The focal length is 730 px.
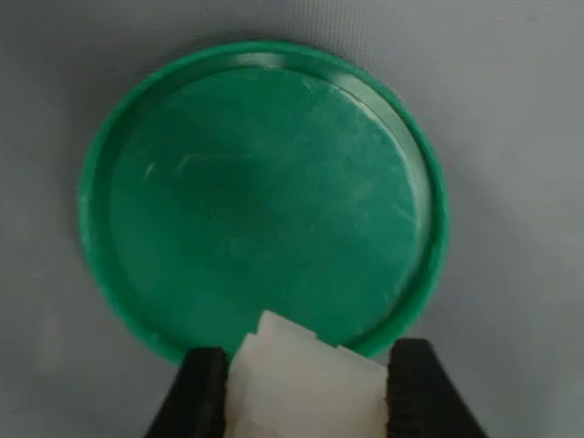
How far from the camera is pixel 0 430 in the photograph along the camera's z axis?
19.9 centimetres

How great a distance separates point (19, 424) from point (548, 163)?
149mm

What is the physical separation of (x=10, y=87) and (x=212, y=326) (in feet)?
0.24

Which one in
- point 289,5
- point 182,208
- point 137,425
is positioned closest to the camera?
point 289,5

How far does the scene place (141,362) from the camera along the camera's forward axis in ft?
0.61

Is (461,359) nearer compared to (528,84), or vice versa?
(528,84)

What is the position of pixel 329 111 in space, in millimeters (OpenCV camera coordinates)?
(8, -23, 158)

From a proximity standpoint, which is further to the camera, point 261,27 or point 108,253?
point 108,253

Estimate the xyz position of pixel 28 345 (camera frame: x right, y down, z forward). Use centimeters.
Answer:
(-6.7, 3.2, 18.7)

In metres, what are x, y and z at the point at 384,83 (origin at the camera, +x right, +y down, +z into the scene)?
(0.020, -0.029, 0.155)

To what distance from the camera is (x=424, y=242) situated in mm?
169

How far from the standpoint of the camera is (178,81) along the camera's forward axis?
0.16m

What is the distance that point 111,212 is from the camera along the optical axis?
170 millimetres

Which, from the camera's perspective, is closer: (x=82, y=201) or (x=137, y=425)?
(x=82, y=201)

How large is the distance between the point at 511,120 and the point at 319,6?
4.7 centimetres

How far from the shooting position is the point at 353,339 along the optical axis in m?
0.18

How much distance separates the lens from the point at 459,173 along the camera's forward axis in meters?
0.16

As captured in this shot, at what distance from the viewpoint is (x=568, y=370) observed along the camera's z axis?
0.18 metres

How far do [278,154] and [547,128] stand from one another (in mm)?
57

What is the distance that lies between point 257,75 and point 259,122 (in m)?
0.01

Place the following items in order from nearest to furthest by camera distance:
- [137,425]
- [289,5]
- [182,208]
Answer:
[289,5], [182,208], [137,425]

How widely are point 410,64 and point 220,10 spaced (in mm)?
41

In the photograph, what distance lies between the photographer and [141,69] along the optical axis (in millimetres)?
157
